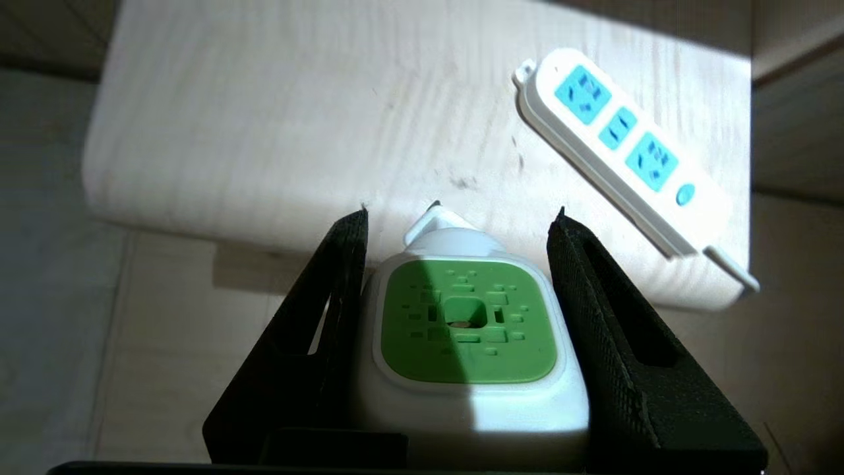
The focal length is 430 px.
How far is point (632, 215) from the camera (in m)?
0.299
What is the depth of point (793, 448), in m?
1.178
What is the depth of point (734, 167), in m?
0.329
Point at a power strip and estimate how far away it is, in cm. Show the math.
Location: (626, 148)
Edge pixels: (613, 203), (674, 140)
Apparent span = √((674 − 613)² + (203 − 140)²) = 88 px
Actual span ≈ 5.7 cm
Depth = focal length × actual span ÷ apparent span = 430 × 5.7 ÷ 88 = 27.9 cm
